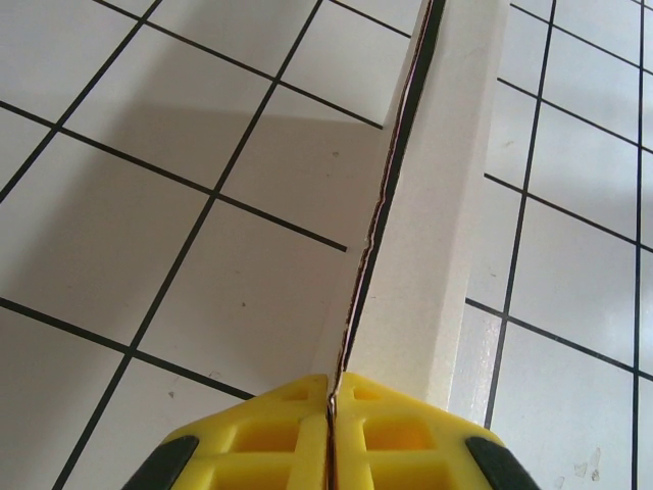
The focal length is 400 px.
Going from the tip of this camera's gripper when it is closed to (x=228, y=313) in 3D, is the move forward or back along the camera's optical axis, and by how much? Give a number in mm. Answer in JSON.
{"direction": "forward", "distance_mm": 129}

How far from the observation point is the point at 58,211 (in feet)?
0.725

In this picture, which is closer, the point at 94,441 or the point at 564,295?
the point at 94,441

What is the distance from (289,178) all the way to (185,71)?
10.3 centimetres

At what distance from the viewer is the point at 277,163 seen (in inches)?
10.32

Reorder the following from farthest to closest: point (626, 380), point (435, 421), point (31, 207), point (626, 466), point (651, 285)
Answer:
point (651, 285) → point (626, 380) → point (626, 466) → point (31, 207) → point (435, 421)

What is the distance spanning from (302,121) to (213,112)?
59 mm

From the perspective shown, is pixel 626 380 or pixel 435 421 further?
pixel 626 380

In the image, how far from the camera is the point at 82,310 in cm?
20.7

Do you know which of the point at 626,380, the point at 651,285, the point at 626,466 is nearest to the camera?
the point at 626,466

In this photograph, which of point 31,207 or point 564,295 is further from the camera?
point 564,295

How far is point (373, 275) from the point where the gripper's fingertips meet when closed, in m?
0.032

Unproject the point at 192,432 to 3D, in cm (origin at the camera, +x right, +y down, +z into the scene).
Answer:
(-2.2, 3.0, 6.5)

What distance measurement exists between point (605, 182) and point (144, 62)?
0.359 m

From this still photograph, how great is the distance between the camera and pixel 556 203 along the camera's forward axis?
0.304m

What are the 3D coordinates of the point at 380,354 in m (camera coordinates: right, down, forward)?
(0.014, 0.026, 0.099)

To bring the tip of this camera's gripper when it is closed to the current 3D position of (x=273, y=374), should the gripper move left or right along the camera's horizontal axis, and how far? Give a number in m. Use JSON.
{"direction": "left", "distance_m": 0.029}

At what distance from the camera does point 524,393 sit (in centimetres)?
24.6

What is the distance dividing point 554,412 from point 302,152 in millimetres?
228

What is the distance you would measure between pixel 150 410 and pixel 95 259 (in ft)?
0.280

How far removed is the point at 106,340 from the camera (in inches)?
8.06

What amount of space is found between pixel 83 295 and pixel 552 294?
29.0cm

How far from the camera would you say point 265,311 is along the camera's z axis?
0.228 metres

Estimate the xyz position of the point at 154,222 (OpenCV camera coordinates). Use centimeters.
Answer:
(-9.8, -1.4, 23.1)

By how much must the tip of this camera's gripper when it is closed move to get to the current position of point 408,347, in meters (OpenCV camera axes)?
(0.020, -0.009, 0.007)

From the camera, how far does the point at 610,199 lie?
1.045 ft

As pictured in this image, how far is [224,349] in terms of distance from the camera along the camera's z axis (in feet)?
0.710
